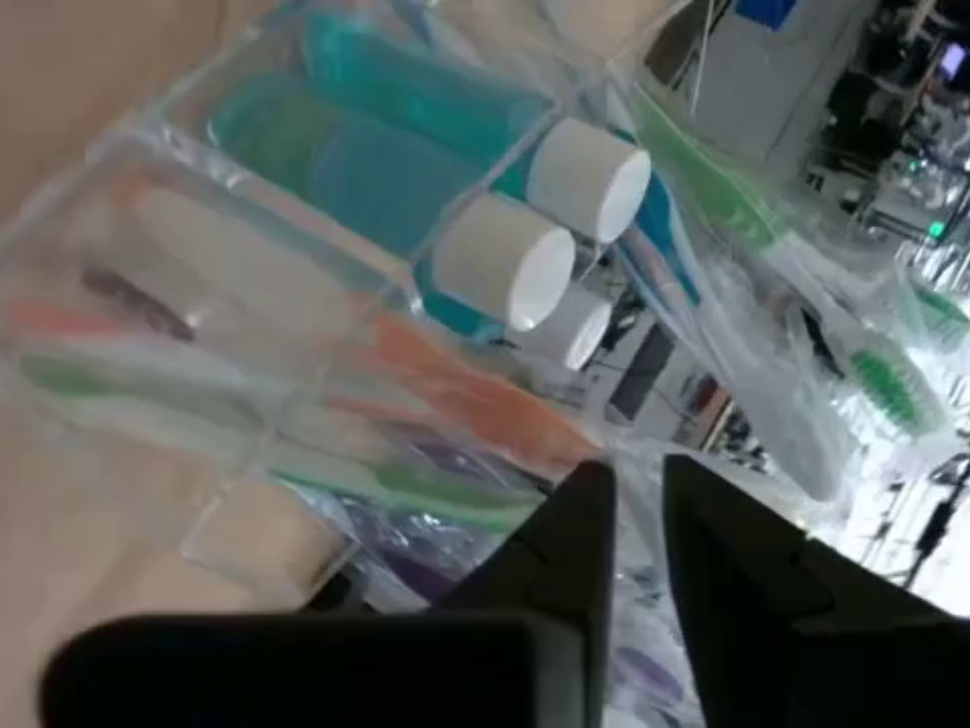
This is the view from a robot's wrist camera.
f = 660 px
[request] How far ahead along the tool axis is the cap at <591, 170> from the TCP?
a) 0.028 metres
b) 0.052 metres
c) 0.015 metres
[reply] b
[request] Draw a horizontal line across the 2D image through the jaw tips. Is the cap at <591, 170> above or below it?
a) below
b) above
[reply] b
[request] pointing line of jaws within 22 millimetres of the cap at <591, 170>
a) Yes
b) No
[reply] b
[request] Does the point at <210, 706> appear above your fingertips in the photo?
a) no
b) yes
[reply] a
